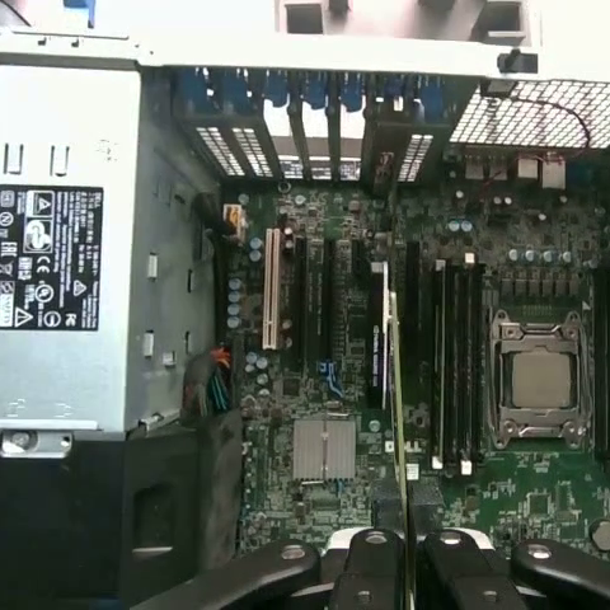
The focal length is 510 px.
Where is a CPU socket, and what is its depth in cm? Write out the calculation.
Pixel: (539, 367)
Edge pixels: (537, 324), (539, 438)
Span in pixels = √((539 − 537)² + (438 − 324)²) = 114 px
Real span ≈ 8.4 cm
Distance from the camera = focal length × real span ÷ span in pixels = 510 × 8.4 ÷ 114 = 37.6 cm
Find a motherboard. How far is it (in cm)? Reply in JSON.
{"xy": [493, 266], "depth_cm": 38.0}
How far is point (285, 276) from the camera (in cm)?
37.0
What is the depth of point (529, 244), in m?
0.382
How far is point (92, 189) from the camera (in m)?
0.222
